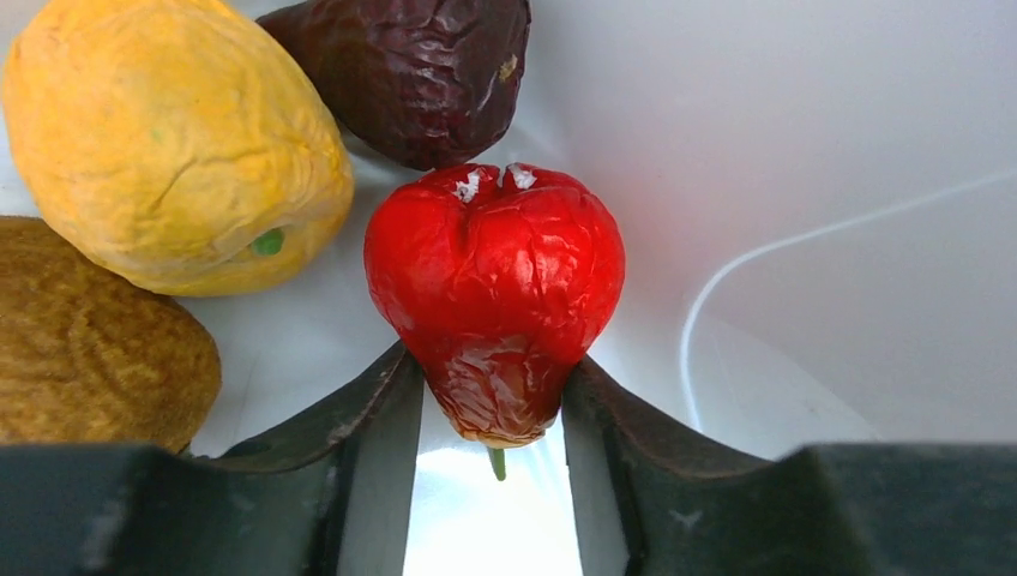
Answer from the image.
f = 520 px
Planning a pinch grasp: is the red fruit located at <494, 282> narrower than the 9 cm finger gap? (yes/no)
yes
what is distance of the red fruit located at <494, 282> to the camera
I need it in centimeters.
9.7 cm
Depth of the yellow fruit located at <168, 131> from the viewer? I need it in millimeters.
82 mm
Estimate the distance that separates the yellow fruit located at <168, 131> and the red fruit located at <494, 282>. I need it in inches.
2.3 in
